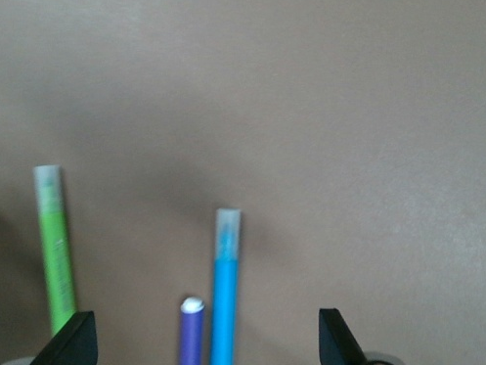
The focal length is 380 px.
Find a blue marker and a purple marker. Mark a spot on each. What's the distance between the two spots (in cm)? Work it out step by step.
Blue marker: pixel (224, 318), depth ≈ 25.8 cm
Purple marker: pixel (190, 352), depth ≈ 26.0 cm
Offset across the image ≈ 3.4 cm
Depth offset = 26.0 − 25.8 = 0.2 cm
Straight-line distance = √(offset across the image² + depth offset²) = √(3.4² + 0.2²) = 3.4 cm
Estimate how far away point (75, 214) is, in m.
0.28
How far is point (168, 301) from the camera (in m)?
0.27
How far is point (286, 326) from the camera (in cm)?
26.3
